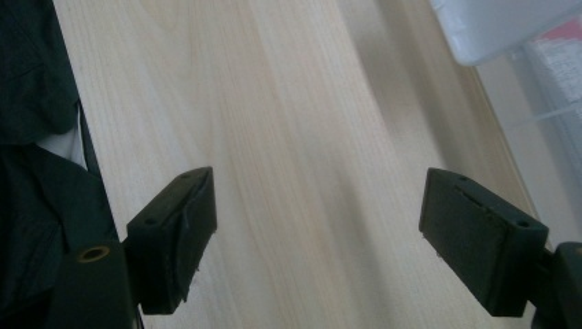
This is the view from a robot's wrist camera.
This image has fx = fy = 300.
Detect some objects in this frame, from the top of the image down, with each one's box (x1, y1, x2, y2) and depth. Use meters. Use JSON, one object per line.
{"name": "black cloth", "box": [0, 0, 118, 328], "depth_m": 0.248}
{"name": "clear plastic container", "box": [431, 0, 582, 66], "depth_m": 0.104}

